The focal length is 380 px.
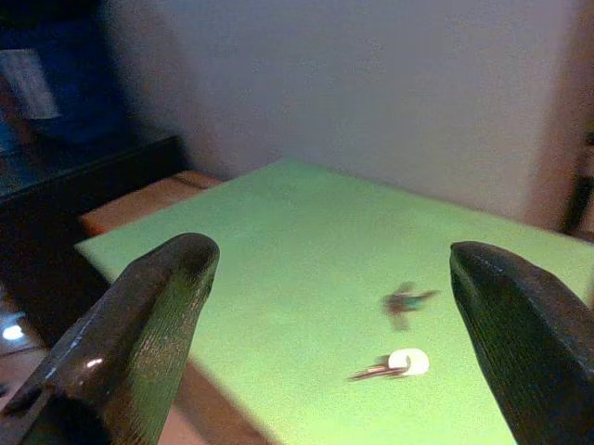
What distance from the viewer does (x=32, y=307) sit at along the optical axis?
2.899 feet

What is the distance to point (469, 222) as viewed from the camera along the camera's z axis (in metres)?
0.558

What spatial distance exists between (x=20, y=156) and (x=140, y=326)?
116.4 centimetres

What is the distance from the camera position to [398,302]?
424 millimetres

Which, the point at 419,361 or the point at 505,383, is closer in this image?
the point at 505,383

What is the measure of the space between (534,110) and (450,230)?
186 mm

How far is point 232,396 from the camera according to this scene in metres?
0.344

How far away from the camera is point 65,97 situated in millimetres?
977

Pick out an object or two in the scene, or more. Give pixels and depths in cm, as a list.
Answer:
- white-tagged key [393,365]: 35.6 cm

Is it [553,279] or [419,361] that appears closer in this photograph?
[553,279]

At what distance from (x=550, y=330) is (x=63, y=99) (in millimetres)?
1175

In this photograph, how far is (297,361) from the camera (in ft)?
1.214

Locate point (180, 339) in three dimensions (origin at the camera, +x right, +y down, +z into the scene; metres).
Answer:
(-0.026, 0.025, 0.082)

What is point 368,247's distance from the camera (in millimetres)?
519

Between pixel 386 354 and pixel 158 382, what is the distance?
0.330 metres

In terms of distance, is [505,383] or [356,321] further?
[356,321]

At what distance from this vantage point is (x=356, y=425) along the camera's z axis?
1.027 feet

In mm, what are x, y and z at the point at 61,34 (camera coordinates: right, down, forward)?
(-587, -472, 932)
